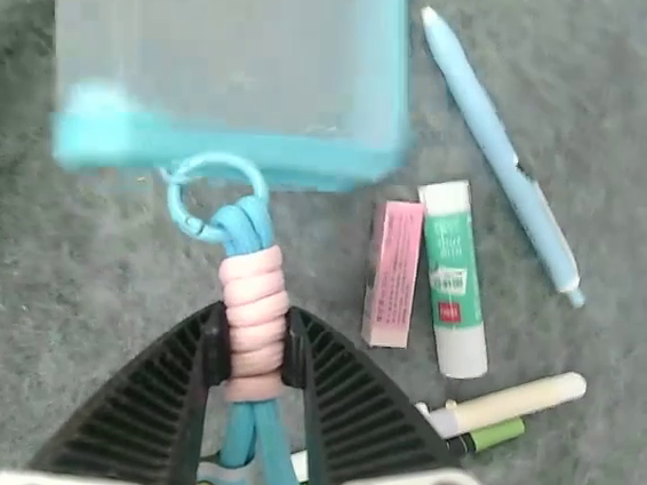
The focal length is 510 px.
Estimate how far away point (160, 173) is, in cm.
20.4
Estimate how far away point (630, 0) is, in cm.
23.4
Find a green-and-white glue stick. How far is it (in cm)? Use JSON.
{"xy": [453, 278], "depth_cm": 21.0}
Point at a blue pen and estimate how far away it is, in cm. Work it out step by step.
Position in the image: (504, 154)
Edges: (423, 9), (583, 302)
Span in the image = √((583 - 423)² + (302 - 9)²) = 334 px
Actual span ≈ 14.9 cm
Distance = focal length · actual span / span in the image = 510 · 14.9 / 334 = 22.8 cm
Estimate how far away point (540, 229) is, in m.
0.223
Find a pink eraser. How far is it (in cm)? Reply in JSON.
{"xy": [394, 272], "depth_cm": 20.7}
